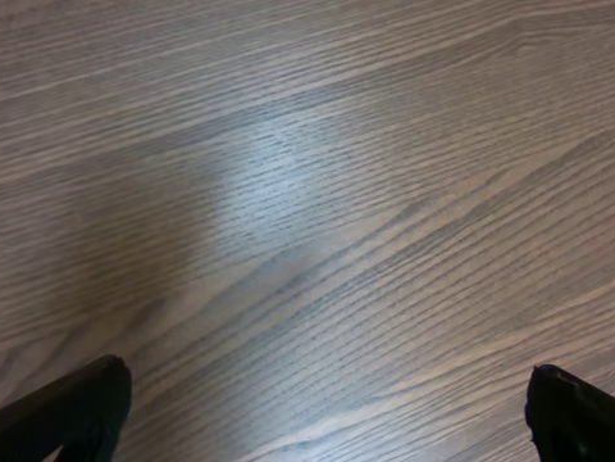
Please verify whether the lens is less than 50 centimeters from the point at column 82, row 222.
yep
Please verify whether the lens is less than 13 centimeters from the point at column 327, row 232.
nope
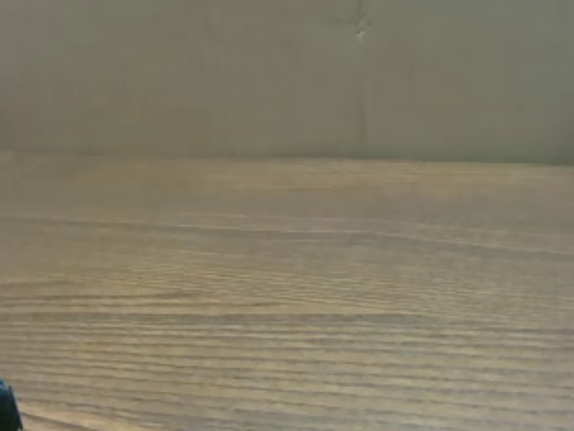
Please verify whether the lens is less than 85 centimeters from the point at column 290, row 400.
yep
Please verify whether the lens is less than 100 centimeters from the point at column 496, row 8.
yep
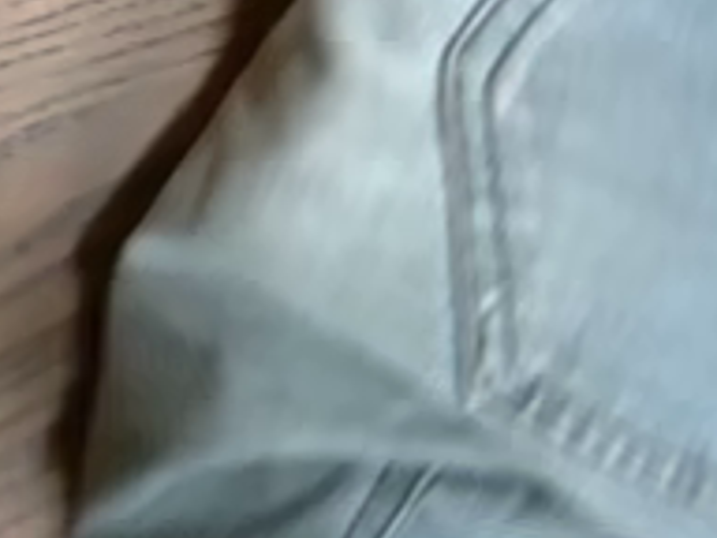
Please verify whether the lens is less than 50 centimeters from the point at column 237, row 252.
yep
Please verify whether the lens is less than 11 centimeters from the point at column 136, row 476.
nope
